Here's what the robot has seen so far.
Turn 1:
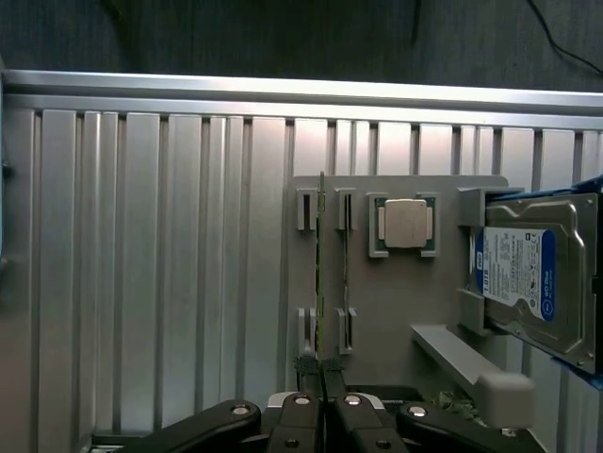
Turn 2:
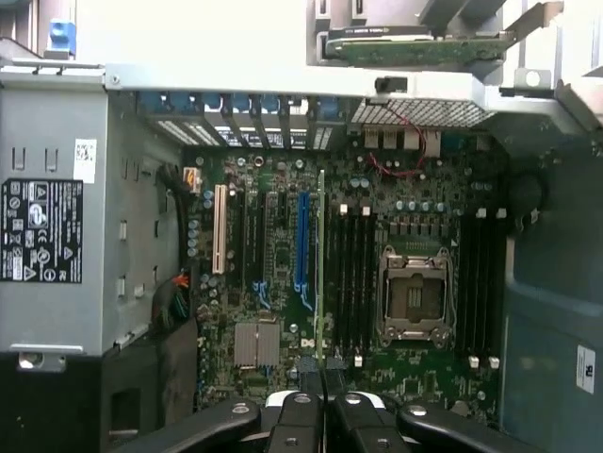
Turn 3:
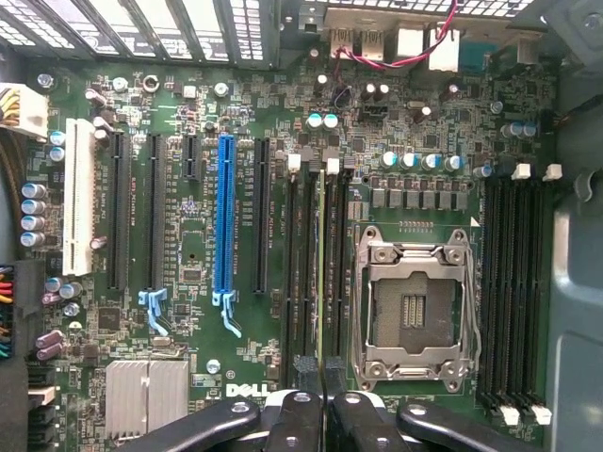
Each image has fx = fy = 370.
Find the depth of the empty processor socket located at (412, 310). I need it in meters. 0.228 m
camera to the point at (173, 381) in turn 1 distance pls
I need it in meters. 0.354 m
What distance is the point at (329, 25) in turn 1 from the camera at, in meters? 1.223 m
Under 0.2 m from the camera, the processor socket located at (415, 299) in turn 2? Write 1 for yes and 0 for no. 0
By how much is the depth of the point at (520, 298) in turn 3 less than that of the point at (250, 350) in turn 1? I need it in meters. 0.123 m
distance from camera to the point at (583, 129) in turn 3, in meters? 0.214 m
